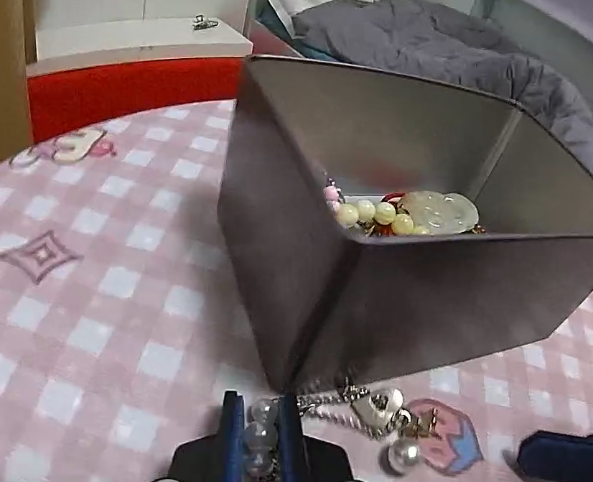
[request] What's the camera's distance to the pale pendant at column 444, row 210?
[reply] 20.4 centimeters.
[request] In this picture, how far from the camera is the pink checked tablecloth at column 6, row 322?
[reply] 12.0 centimeters.
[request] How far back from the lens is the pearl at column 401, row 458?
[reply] 11.9 centimeters.
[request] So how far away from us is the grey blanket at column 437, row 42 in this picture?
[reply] 122.2 centimeters.
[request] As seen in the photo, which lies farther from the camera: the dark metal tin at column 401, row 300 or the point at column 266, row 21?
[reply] The point at column 266, row 21.
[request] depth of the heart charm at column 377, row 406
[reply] 13.4 centimeters.
